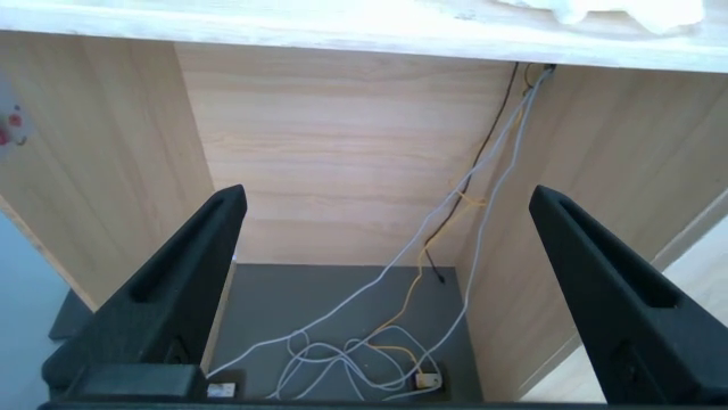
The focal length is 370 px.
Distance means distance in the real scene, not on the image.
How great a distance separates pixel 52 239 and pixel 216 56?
47.8cm

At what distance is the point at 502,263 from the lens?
96.1 cm

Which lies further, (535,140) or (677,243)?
(535,140)

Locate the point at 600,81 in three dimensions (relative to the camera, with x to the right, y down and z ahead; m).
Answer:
(0.390, -0.233, 0.632)

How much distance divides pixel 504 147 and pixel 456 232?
1.089ft

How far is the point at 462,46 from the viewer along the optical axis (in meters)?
0.257

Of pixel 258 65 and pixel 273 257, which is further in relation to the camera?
pixel 273 257

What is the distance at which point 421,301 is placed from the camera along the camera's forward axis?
1.220m

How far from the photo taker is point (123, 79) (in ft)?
1.899

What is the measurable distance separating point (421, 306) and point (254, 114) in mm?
749

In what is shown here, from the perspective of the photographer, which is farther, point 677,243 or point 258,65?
point 258,65

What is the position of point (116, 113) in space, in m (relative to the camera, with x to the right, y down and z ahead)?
(-0.364, -0.160, 0.563)

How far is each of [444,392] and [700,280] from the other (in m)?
0.714

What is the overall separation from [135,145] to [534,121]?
766 millimetres

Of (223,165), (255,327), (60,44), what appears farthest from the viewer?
(255,327)

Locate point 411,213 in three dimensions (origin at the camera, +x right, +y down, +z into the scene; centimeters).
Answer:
(13.7, -2.1, 111.6)

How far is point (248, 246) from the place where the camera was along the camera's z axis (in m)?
1.196

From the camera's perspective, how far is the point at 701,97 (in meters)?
0.463

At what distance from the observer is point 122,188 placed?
58.5 cm

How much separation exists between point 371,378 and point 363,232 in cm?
41.0

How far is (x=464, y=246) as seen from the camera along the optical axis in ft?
3.966

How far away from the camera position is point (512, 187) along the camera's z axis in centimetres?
91.2

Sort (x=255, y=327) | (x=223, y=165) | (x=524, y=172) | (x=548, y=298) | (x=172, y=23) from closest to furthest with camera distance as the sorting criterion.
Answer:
(x=172, y=23) < (x=548, y=298) < (x=524, y=172) < (x=223, y=165) < (x=255, y=327)
